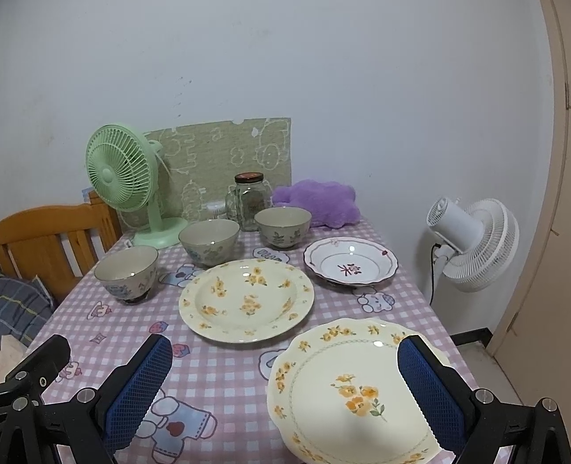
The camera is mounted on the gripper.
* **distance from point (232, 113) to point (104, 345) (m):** 0.61
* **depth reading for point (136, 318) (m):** 0.39
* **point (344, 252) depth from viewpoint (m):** 0.55
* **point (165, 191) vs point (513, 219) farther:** point (165, 191)
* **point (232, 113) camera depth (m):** 0.67
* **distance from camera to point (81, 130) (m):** 0.63
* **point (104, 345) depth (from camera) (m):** 0.32
